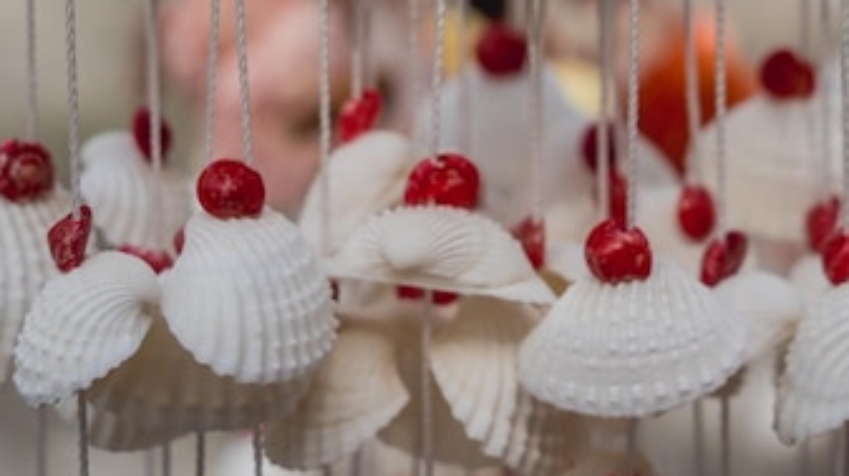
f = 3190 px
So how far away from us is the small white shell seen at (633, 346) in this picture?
Roughly 55.3 centimeters.
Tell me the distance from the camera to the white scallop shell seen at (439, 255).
Somewhere near 56.7 centimeters.
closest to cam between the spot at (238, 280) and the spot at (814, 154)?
The spot at (238, 280) is closest.
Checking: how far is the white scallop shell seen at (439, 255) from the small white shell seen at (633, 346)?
Close to 3.9 centimeters.
